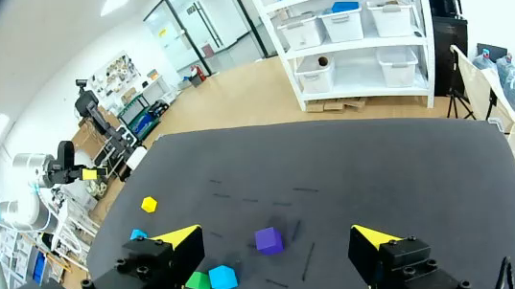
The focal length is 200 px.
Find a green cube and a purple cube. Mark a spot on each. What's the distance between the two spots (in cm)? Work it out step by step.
Green cube: pixel (198, 281), depth ≈ 25.1 cm
Purple cube: pixel (269, 243), depth ≈ 26.1 cm
Gap across the image ≈ 13.5 cm
Depth gap = 26.1 - 25.1 = 1.0 cm
Straight-line distance = √(gap across the image² + depth gap²) = √(13.5² + 1.0²) = 13.5 cm
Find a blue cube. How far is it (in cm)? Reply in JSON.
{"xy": [222, 277], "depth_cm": 24.7}
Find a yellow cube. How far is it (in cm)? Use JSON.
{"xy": [148, 205], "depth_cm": 45.0}
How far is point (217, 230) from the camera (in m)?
0.347
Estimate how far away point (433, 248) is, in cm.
18.9
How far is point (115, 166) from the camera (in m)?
2.761
